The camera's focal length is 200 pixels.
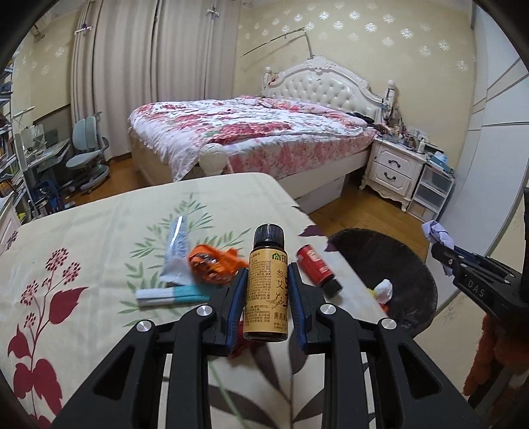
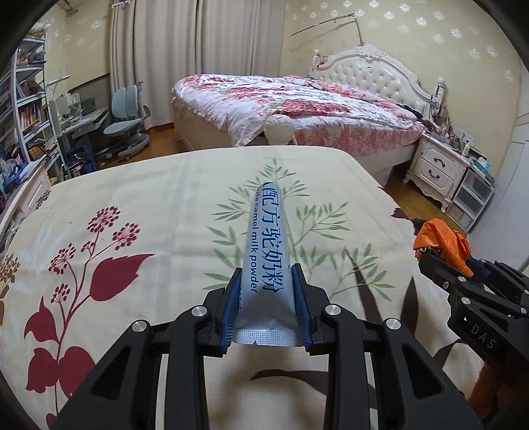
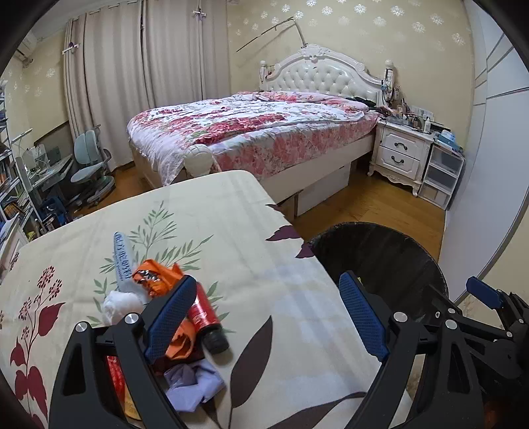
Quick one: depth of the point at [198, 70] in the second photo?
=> 80.7 inches.
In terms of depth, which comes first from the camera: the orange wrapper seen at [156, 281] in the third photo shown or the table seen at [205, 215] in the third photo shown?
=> The orange wrapper.
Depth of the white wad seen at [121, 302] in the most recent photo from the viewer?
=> 4.9 inches.
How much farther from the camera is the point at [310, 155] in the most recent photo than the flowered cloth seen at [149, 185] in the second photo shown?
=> 28.9 inches.
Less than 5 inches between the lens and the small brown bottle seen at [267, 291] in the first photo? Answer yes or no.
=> Yes.
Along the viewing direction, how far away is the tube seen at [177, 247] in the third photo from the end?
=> 8.7 inches.
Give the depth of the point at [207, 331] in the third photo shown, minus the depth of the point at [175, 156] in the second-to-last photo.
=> -7.9 inches.
